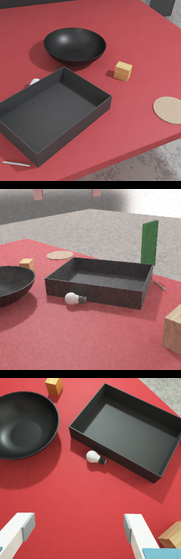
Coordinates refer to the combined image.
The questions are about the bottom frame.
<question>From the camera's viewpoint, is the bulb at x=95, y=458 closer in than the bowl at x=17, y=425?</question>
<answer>Yes</answer>
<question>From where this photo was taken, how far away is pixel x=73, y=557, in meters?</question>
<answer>0.326m</answer>
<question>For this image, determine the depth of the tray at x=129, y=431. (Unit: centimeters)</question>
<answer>42.9cm</answer>
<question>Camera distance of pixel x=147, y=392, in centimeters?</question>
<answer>48.3cm</answer>
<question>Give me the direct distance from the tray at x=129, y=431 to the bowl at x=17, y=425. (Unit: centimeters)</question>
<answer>29.6cm</answer>
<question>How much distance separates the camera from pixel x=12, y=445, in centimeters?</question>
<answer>41.6cm</answer>
